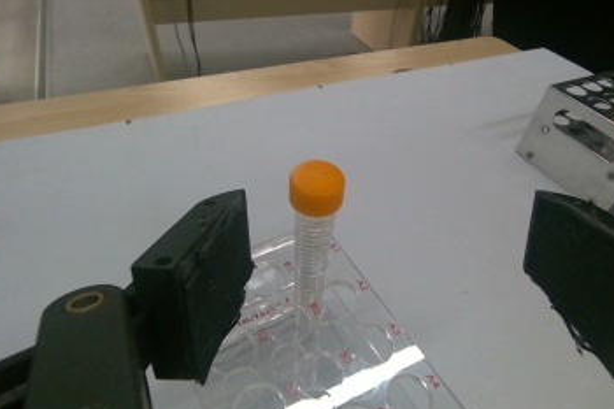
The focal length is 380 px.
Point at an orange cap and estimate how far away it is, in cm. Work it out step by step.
Position in the image: (316, 176)
Edge pixels: (317, 160), (317, 216)
Span in pixels = 216 - 160 = 56 px
Physical span ≈ 2.2 cm
Distance from the camera = focal length * physical span / span in pixels = 380 * 2.2 / 56 = 14.9 cm
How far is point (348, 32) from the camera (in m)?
2.316
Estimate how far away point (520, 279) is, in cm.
27.1
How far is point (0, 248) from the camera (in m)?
0.242
